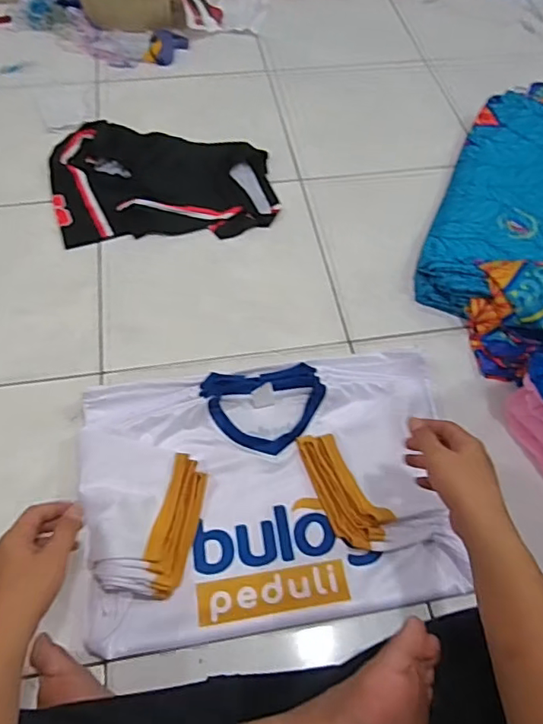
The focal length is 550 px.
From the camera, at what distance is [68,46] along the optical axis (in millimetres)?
1340

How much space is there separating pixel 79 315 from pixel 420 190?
0.69 metres

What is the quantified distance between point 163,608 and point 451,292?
0.64m

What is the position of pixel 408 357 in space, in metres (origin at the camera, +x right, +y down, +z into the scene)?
(0.211, -0.006, 0.839)

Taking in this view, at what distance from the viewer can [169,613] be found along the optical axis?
0.66 m

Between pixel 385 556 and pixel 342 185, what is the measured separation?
729mm

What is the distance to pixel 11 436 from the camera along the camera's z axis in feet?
2.49

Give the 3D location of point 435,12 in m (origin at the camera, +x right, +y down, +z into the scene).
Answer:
(0.466, -0.994, 1.552)

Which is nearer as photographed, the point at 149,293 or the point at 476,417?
the point at 476,417

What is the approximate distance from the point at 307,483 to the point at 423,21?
139.3 centimetres

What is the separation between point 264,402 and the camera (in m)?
0.79

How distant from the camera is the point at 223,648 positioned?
65.4 cm

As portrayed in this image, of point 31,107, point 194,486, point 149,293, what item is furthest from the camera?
point 31,107

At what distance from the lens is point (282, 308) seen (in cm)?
94.2

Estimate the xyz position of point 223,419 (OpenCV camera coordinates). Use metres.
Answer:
(-0.069, 0.082, 0.781)

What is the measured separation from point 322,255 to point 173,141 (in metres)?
0.40

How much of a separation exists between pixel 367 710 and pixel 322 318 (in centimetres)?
58.7

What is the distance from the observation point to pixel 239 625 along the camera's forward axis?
66.2cm

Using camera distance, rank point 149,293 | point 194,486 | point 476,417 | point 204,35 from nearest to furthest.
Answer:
point 194,486, point 476,417, point 149,293, point 204,35

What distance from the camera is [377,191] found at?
1.09 m

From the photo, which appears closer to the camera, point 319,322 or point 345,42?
point 319,322

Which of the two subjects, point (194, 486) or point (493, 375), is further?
point (493, 375)

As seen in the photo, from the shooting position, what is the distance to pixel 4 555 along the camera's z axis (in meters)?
0.52
